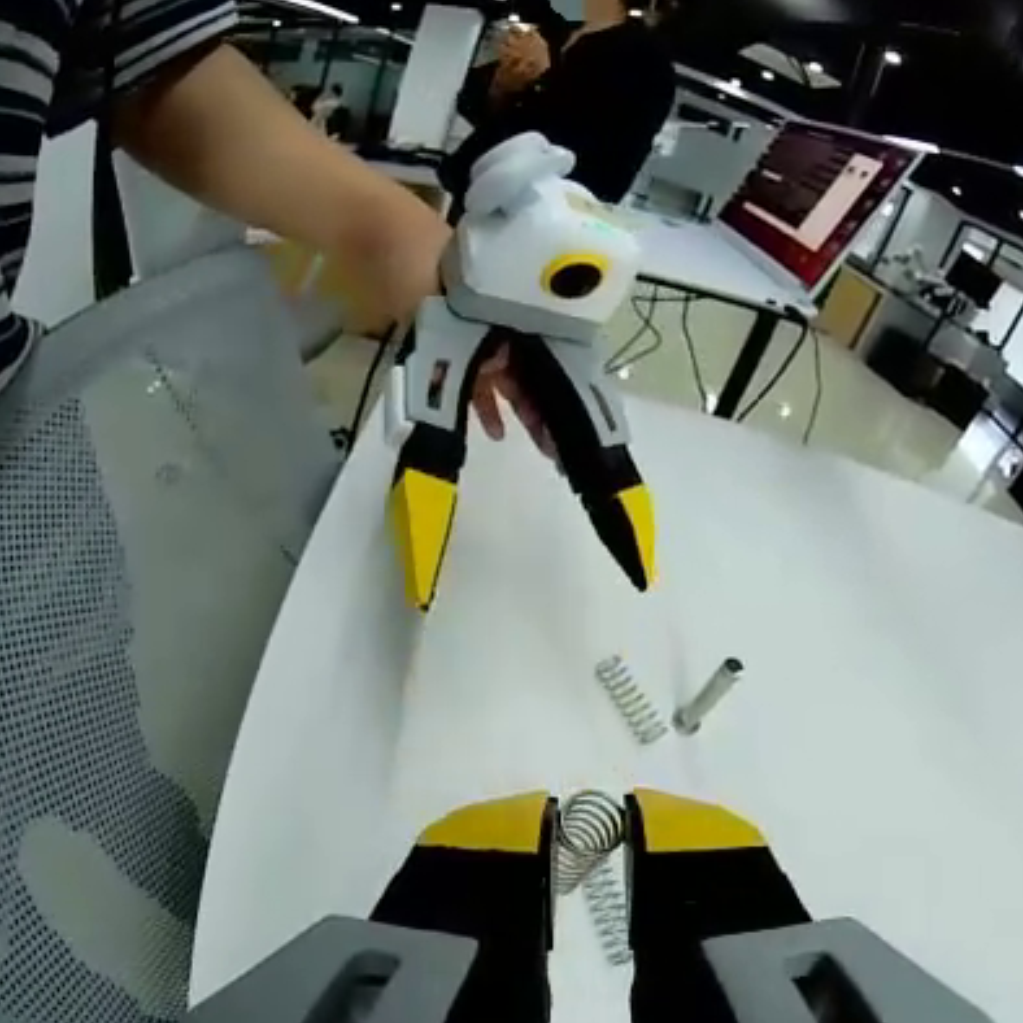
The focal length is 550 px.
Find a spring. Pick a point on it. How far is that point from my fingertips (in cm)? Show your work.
Where the fingertips would meet: at (587, 813), depth ≈ 12.5 cm
Spring: at (616, 681), depth ≈ 29.8 cm
Forward = object depth - fingertip depth = 29.8 - 12.5 = 17.3 cm
Right of the fingertips ≈ 2.1 cm
Down from the fingertips ≈ 0.4 cm
Total distance = sqrt(forward^2 + right^2 + down^2) = sqrt(17.3^2 + 2.1^2 + 0.4^2) = 17.4 cm
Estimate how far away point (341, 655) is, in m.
0.27
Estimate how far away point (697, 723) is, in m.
0.29
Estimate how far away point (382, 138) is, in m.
1.86
